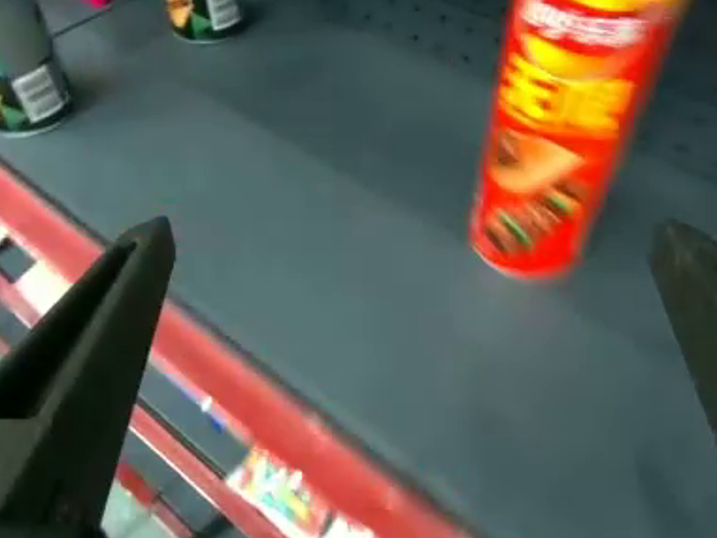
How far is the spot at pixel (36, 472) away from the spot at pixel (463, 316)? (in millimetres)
around 293 millimetres
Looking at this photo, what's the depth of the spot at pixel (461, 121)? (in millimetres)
around 466 millimetres
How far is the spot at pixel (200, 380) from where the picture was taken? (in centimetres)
around 34.6 centimetres
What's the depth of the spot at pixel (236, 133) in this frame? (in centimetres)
around 45.3 centimetres
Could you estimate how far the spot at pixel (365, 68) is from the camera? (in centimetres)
around 50.8 centimetres
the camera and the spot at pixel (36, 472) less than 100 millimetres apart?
yes
